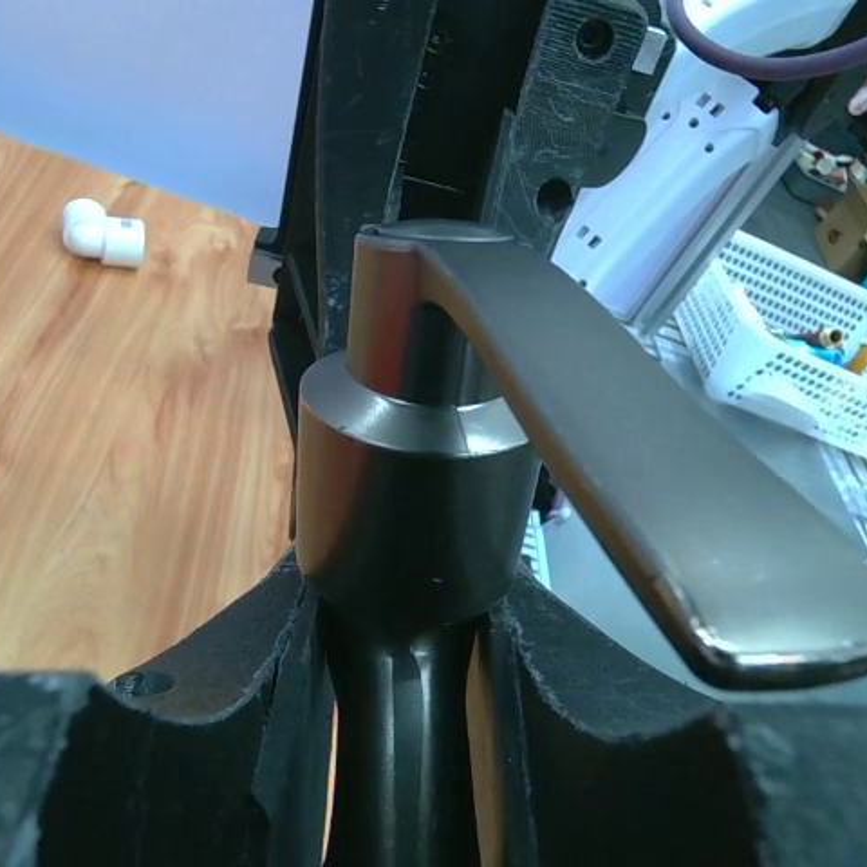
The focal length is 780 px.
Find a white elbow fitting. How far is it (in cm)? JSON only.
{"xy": [100, 235], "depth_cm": 60.0}
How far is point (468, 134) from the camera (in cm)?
17.9
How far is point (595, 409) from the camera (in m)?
0.06
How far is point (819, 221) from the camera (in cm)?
431.8
